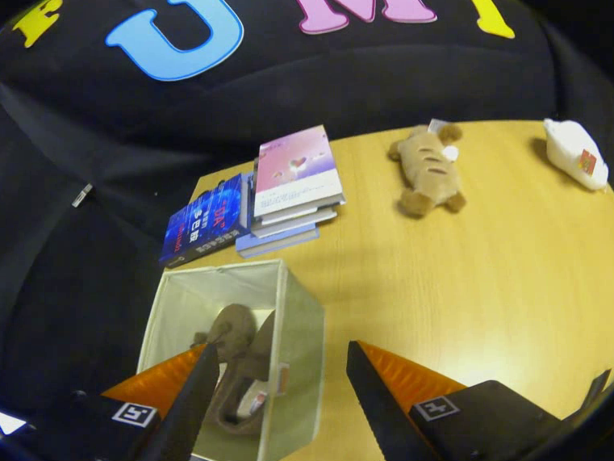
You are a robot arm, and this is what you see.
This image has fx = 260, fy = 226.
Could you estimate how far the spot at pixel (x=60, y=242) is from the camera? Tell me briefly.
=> The depth is 60.2 cm.
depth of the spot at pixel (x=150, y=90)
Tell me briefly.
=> It's about 54.3 cm away.
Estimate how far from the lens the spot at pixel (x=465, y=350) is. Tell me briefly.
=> I'd estimate 28.4 cm.
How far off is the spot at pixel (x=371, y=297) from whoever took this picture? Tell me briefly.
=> Somewhere near 39.7 cm.
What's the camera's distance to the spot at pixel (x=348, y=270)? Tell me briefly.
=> 44.1 cm from the camera.
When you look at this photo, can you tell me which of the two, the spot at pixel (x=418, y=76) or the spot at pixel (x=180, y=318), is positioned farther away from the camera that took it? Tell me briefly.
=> The spot at pixel (x=418, y=76) lies farther out.
